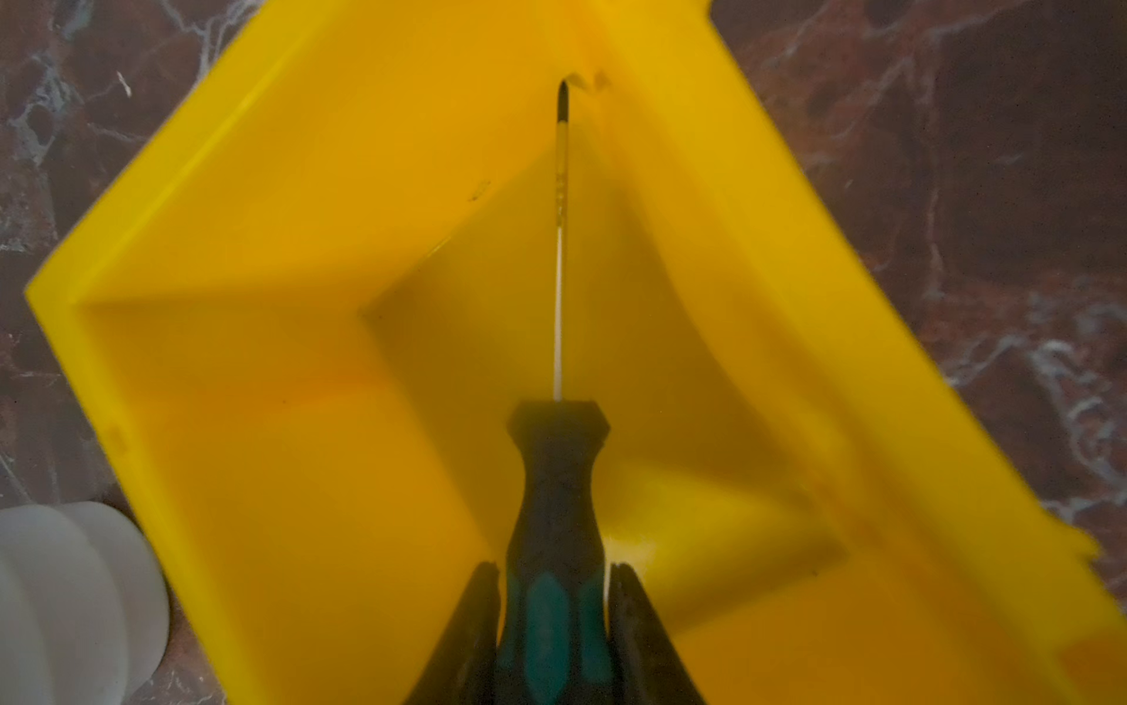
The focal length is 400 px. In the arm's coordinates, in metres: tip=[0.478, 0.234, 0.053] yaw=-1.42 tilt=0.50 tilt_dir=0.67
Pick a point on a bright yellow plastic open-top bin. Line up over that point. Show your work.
Bright yellow plastic open-top bin: pixel (314, 547)
Where the gripper would land: (555, 579)
Offset right in the picture ≈ -0.052 m
Offset up in the picture ≈ 0.010 m
Picture right, in the arm's axes = (cos(yaw), sin(yaw)) = (cos(-1.42), sin(-1.42)) = (0.150, -0.989)
Picture up, in the arm's axes = (-sin(yaw), cos(yaw)) = (0.989, 0.150)
Move = offset right × picture right + offset up × picture up = -0.052 × (0.150, -0.989) + 0.010 × (0.989, 0.150) = (0.002, 0.053) m
New position = tip + move = (0.478, 0.234) + (0.002, 0.053) = (0.480, 0.287) m
Distance to move = √(0.002² + 0.053²) = 0.053 m
Lined up already (within 0.02 m)? 0.053 ≥ 0.02, so no
